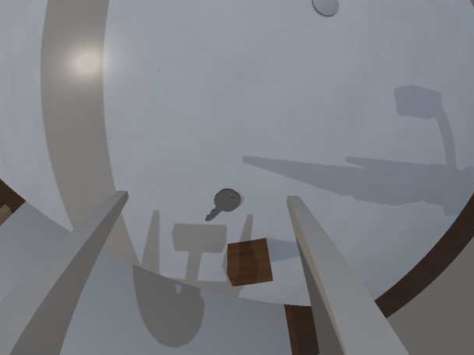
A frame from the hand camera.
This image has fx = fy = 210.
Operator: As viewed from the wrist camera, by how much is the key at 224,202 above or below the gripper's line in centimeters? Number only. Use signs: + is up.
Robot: -6.3
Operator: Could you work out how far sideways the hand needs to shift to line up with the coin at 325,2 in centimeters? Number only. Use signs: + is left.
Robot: -9.2
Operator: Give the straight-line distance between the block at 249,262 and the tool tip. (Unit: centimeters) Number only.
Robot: 13.6
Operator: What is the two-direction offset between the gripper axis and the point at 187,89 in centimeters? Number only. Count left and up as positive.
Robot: +2.2, +4.7
